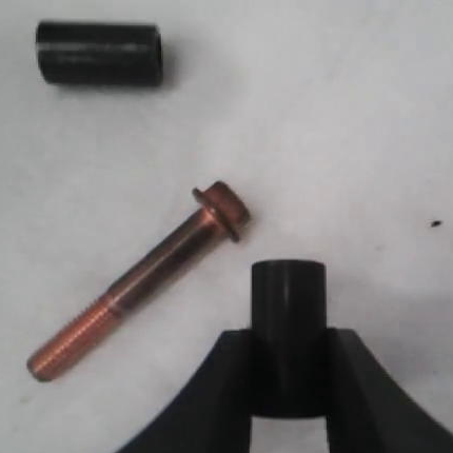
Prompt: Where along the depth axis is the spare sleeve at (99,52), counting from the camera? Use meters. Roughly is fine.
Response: ~0.15 m.

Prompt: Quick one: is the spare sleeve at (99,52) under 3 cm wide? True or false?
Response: True.

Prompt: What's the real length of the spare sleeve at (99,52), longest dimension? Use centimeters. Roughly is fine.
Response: ~3 cm.

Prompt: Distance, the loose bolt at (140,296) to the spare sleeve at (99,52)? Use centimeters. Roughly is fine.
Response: ~7 cm.

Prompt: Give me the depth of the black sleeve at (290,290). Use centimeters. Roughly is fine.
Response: ~12 cm.

